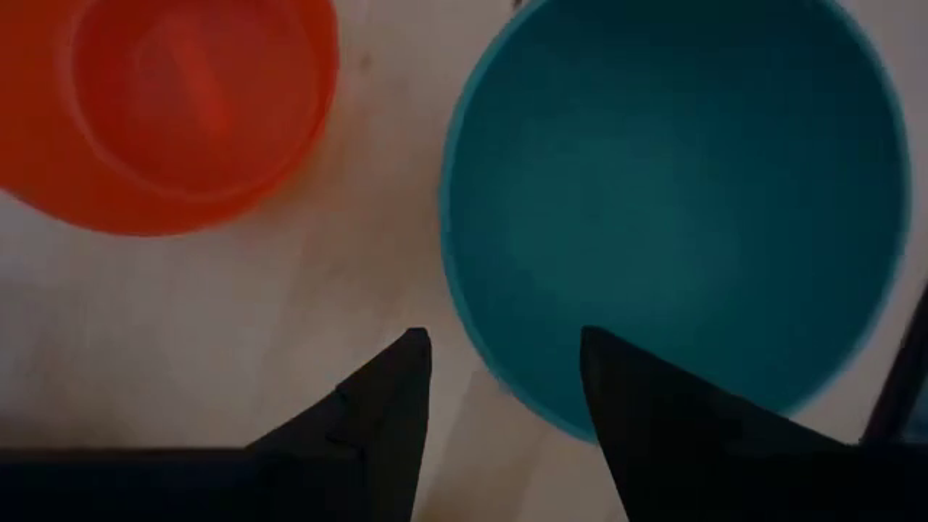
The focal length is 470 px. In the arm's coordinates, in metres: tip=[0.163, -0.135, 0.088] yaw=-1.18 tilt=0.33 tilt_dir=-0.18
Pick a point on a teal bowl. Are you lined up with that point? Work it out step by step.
Teal bowl: at (682, 189)
Where the gripper would land: (450, 293)
Offset right in the image ≈ 0.096 m
Offset up in the image ≈ 0.044 m
Image right, in the arm's axes = (cos(yaw), sin(yaw)) = (cos(-1.18), sin(-1.18)) = (0.381, -0.925)
Image up, in the arm's axes = (-sin(yaw), cos(yaw)) = (0.925, 0.381)
Move = offset right × image right + offset up × image up = 0.096 × (0.381, -0.925) + 0.044 × (0.925, 0.381) = (0.077, -0.072) m
Goal = tip + move = (0.163, -0.135) + (0.077, -0.072) = (0.240, -0.207) m
Distance to move = √(0.077² + (-0.072)²) = 0.105 m
Lined up (within 0.02 m)? 0.105 ≥ 0.02, so no
